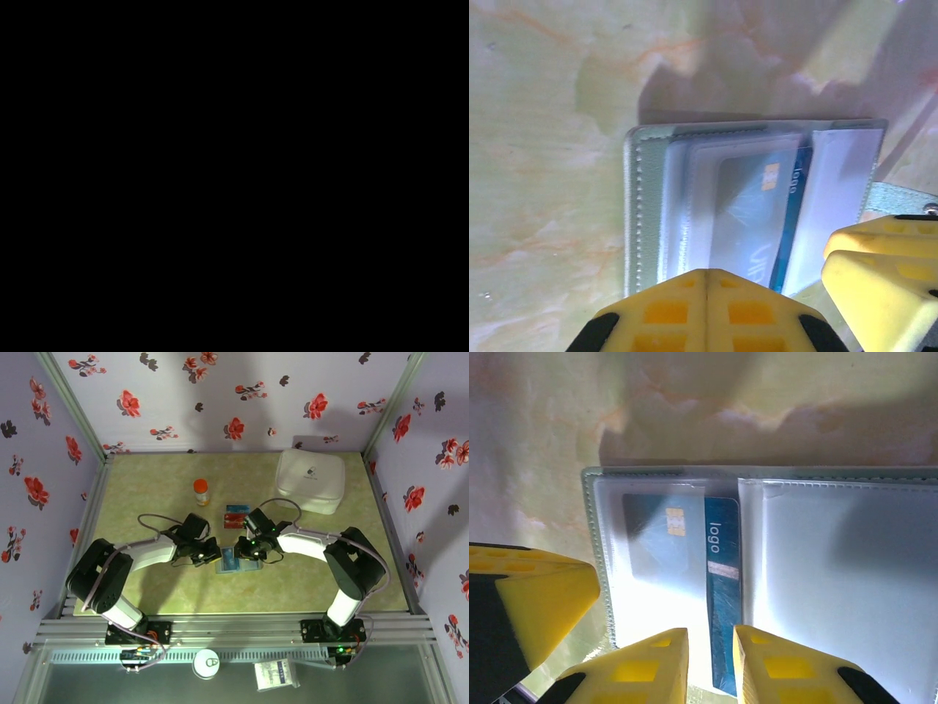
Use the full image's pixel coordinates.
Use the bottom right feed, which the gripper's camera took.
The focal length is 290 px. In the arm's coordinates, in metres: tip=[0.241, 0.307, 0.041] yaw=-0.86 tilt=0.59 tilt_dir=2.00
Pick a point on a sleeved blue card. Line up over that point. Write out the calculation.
Sleeved blue card: pixel (721, 557)
Spot straight below the gripper: (737, 612)
Error right in the image ≈ -0.007 m
Error up in the image ≈ 0.021 m
Image right, in the arm's axes = (cos(yaw), sin(yaw)) = (cos(-0.86), sin(-0.86)) = (0.652, -0.758)
Image up, in the arm's axes = (-sin(yaw), cos(yaw)) = (0.758, 0.652)
Move = error right × image right + error up × image up = -0.007 × (0.652, -0.758) + 0.021 × (0.758, 0.652) = (0.011, 0.019) m
Goal = tip + move = (0.241, 0.307) + (0.011, 0.019) = (0.252, 0.326) m
Distance to move = √(0.011² + 0.019²) = 0.022 m
Lined up to begin with (within 0.02 m)? 0.022 ≥ 0.02, so no
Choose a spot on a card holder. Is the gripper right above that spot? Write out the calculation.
Card holder: pixel (835, 572)
Spot straight below the gripper: (737, 612)
Error right in the image ≈ 0.032 m
Error up in the image ≈ 0.023 m
Image right, in the arm's axes = (cos(yaw), sin(yaw)) = (cos(-0.86), sin(-0.86)) = (0.652, -0.758)
Image up, in the arm's axes = (-sin(yaw), cos(yaw)) = (0.758, 0.652)
Move = error right × image right + error up × image up = 0.032 × (0.652, -0.758) + 0.023 × (0.758, 0.652) = (0.038, -0.009) m
Goal = tip + move = (0.241, 0.307) + (0.038, -0.009) = (0.279, 0.298) m
Distance to move = √(0.038² + (-0.009)²) = 0.039 m
Lined up (within 0.02 m)? 0.039 ≥ 0.02, so no
